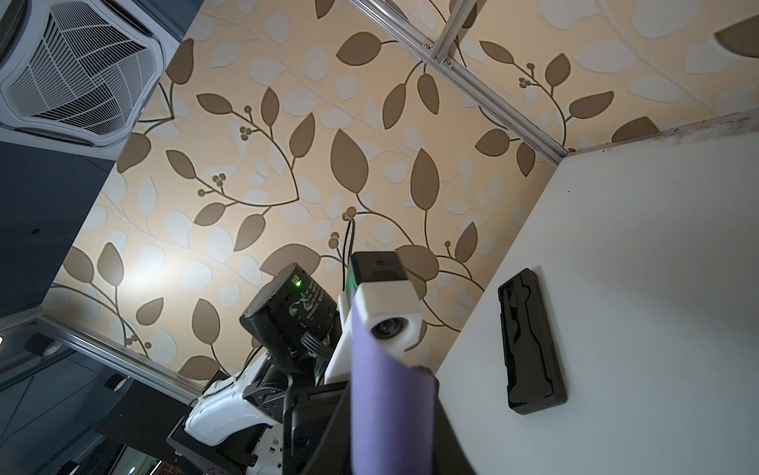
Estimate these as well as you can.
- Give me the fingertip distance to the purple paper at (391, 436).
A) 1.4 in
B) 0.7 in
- A)
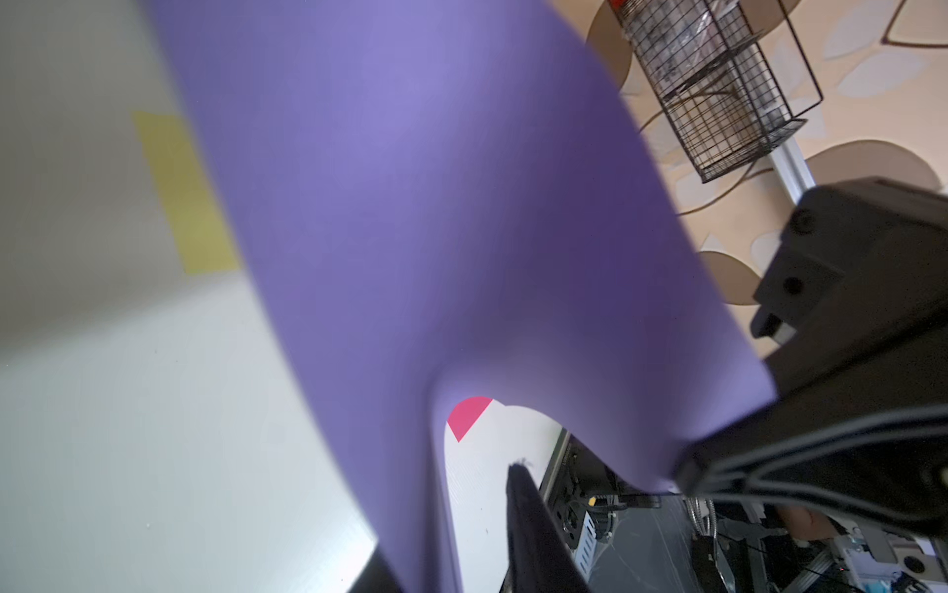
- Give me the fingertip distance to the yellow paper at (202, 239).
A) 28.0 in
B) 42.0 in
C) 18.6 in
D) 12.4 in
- D)
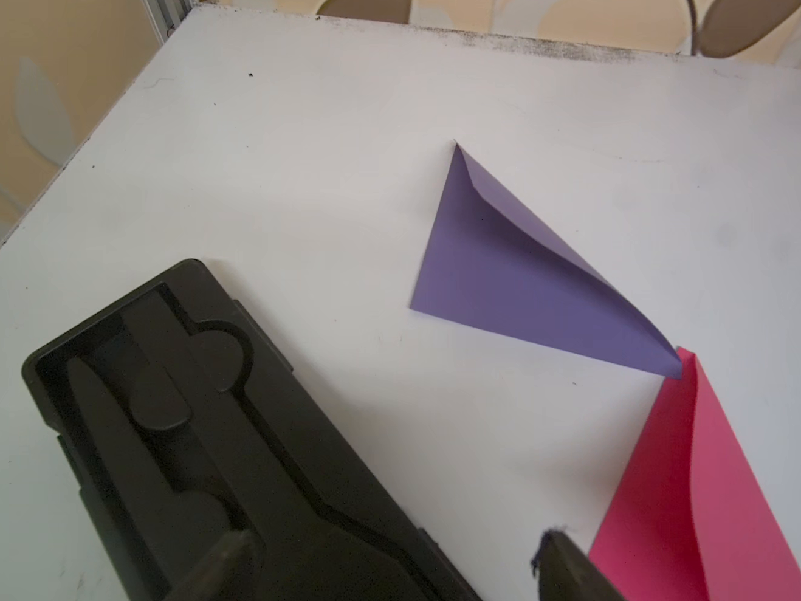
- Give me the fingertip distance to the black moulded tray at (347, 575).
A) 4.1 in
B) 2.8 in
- B)
